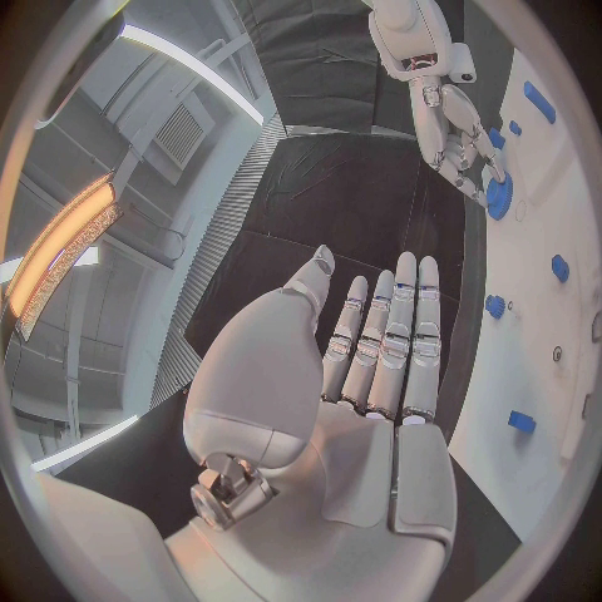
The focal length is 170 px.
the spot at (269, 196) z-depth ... 42.5 inches
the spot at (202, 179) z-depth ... 61.5 inches
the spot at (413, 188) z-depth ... 28.3 inches
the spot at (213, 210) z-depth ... 56.7 inches
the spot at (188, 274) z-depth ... 53.1 inches
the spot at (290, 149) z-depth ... 43.9 inches
